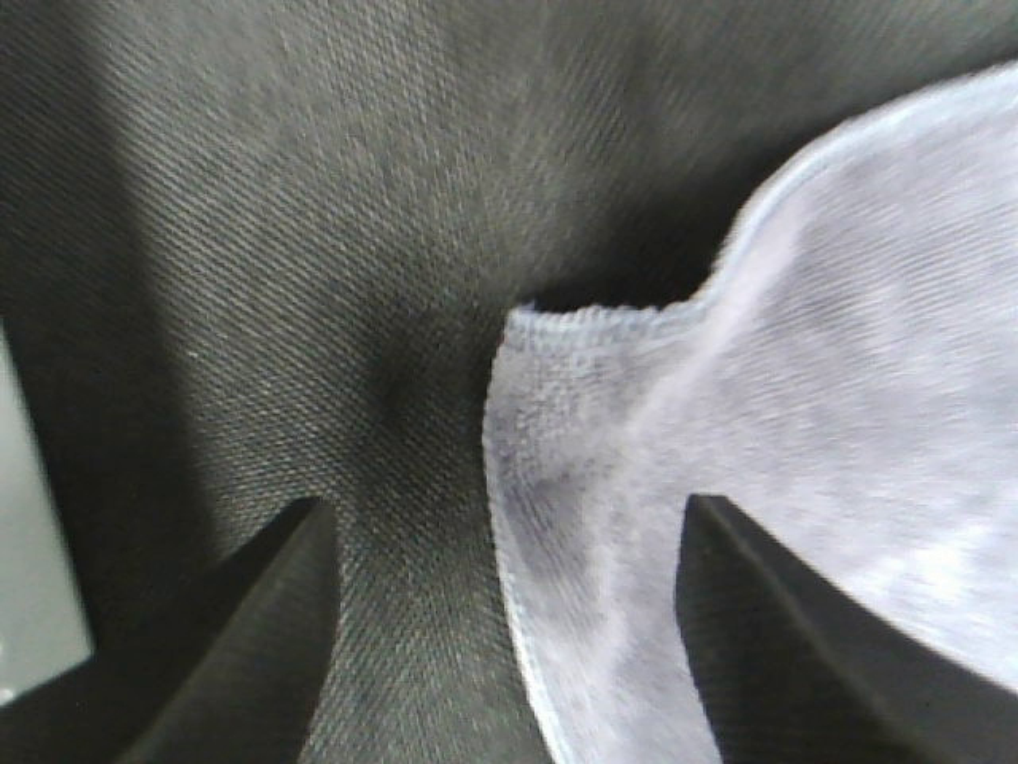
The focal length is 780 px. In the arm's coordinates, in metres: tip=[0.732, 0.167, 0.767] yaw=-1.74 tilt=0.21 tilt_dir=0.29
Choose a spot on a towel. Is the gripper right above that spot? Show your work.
Towel: at (637, 462)
Where the gripper would land: (519, 478)
Error right in the image ≈ 0.023 m
Error up in the image ≈ 0.004 m
Image right, in the arm's axes = (cos(yaw), sin(yaw)) = (cos(-1.74), sin(-1.74)) = (-0.168, -0.986)
Image up, in the arm's axes = (-sin(yaw), cos(yaw)) = (0.986, -0.168)
Move = error right · image right + error up · image up = 0.023 · (-0.168, -0.986) + 0.004 · (0.986, -0.168) = (0.000, -0.023) m
Target = tip + move = (0.732, 0.167) + (0.000, -0.023) = (0.732, 0.144) m
Distance to move = √(0.000² + (-0.023)²) = 0.023 m
Lined up (within 0.02 m)? 0.023 ≥ 0.02, so no
